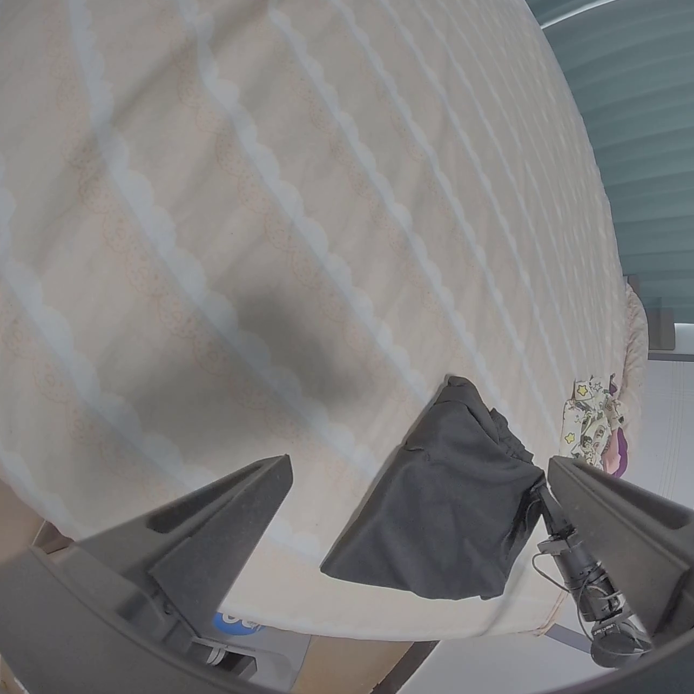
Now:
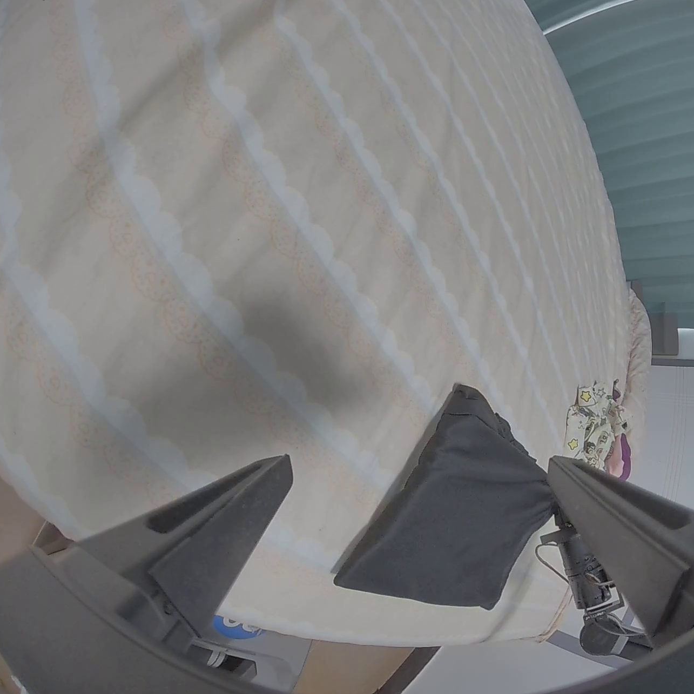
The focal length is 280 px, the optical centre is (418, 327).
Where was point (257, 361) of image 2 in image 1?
[251, 356]
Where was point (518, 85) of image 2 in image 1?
[515, 78]
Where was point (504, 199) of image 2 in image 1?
[500, 192]
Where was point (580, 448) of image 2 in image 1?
[576, 442]
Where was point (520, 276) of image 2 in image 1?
[517, 270]
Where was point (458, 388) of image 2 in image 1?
[449, 378]
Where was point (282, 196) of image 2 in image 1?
[276, 190]
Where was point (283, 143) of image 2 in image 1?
[276, 136]
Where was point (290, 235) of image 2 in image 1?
[284, 228]
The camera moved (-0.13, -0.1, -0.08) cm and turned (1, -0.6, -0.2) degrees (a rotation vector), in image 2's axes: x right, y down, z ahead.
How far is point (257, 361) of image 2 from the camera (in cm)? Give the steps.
Same point in image 1: (251, 356)
Lens distortion: too large to triangulate
Estimated depth ≈ 14.4 cm
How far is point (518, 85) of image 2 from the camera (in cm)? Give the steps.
Same point in image 1: (515, 78)
Lens distortion: too large to triangulate
Estimated depth ≈ 40.6 cm
